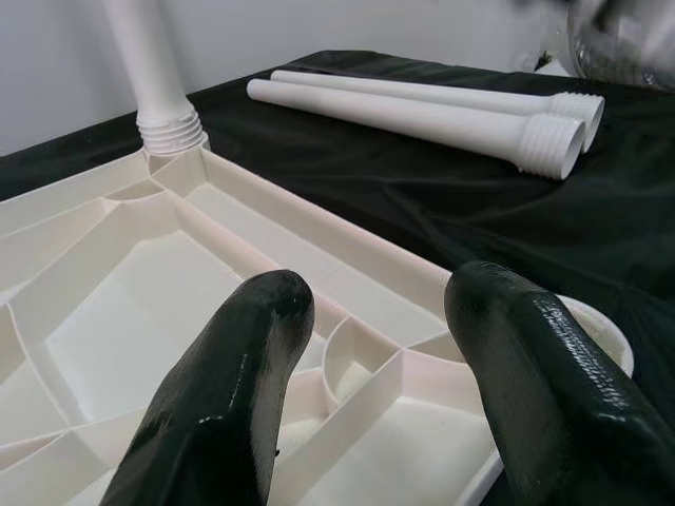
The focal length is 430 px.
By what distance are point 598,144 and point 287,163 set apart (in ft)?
0.896

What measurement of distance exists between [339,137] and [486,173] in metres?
0.156

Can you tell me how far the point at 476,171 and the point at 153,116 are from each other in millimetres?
260

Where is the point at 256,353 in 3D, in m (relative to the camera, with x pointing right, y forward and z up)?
(-0.013, 0.066, -0.015)

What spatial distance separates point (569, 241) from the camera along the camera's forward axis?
272mm

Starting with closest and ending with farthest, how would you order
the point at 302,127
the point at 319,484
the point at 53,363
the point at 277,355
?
1. the point at 277,355
2. the point at 319,484
3. the point at 53,363
4. the point at 302,127

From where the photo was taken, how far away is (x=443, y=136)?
14.99 inches

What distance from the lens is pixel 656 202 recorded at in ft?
0.955

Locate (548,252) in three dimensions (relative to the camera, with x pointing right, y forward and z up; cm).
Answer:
(12.9, 26.6, 0.1)

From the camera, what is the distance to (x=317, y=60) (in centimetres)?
68.0

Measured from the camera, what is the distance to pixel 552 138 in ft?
1.066

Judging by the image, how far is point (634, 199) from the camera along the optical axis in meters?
0.298

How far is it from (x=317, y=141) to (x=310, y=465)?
0.328 meters

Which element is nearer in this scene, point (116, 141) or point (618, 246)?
point (618, 246)

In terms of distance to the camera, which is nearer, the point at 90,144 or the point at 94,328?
the point at 94,328

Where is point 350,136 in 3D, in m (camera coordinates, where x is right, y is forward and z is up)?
(0.009, 0.431, 0.119)

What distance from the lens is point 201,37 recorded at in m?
0.534

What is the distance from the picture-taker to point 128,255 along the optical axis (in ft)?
0.977

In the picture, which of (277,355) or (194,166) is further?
(194,166)

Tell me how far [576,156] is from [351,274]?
0.685 feet

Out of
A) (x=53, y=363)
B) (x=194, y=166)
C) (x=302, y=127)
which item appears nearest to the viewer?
(x=53, y=363)

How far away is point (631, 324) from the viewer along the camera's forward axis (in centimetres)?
21.3

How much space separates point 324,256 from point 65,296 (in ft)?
0.516
